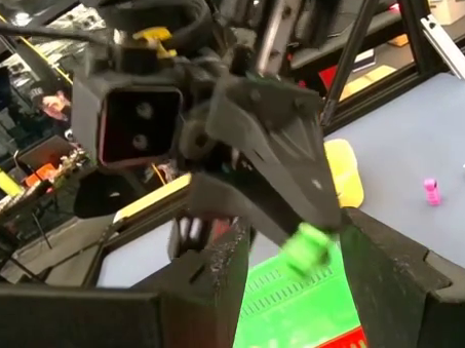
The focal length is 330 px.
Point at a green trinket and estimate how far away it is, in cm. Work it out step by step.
Position in the image: (310, 247)
Edge pixels: (292, 268), (322, 230)
Size in pixels = √((322 − 292)² + (268 − 230)²) = 48 px
Real size ≈ 1.8 cm
Distance from the camera = focal length × real size ÷ size in pixels = 330 × 1.8 ÷ 48 = 12.4 cm
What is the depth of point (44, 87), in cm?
243.0
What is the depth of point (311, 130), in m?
0.16
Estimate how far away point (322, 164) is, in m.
0.15
